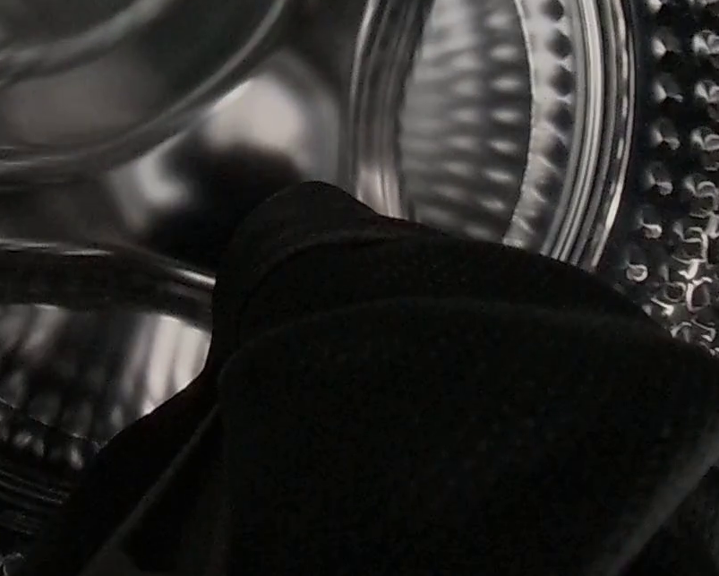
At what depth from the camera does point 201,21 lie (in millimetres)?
135

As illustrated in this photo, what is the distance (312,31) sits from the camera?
15.2 cm

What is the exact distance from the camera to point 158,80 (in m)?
0.14

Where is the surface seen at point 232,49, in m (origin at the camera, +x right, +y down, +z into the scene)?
(-0.044, -0.083, 0.144)

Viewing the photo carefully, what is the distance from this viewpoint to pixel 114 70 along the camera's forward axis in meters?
0.13

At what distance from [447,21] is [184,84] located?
13.1 cm

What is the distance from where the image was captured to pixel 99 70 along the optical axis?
5.15 inches

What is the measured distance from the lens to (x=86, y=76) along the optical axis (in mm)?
131

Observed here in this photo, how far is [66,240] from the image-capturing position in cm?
15.9

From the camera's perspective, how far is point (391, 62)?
0.17 m

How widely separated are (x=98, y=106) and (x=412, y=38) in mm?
130

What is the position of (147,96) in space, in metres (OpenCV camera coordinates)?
(-0.073, -0.064, 0.140)

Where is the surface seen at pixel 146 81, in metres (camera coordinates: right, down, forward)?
(-0.073, -0.069, 0.137)

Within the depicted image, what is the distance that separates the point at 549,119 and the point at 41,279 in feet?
0.91

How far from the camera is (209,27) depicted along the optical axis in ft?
0.45
